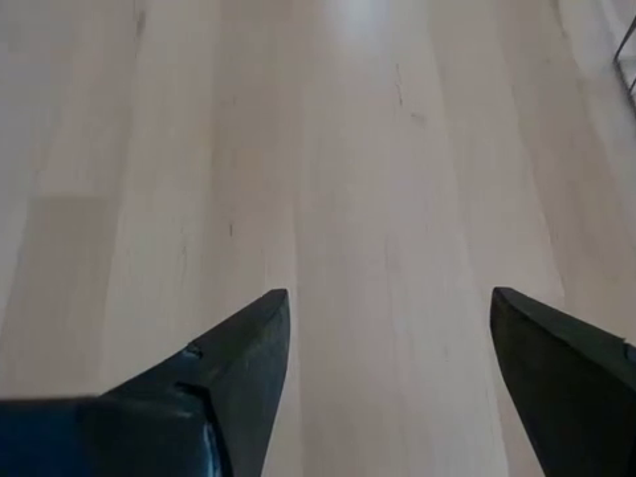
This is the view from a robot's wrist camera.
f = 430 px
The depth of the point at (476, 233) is 9.1 in.
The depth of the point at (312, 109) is 10.3 in.
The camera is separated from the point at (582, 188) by 9.6 in.
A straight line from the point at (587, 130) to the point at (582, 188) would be 1.7 in long.
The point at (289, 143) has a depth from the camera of 10.0 in.
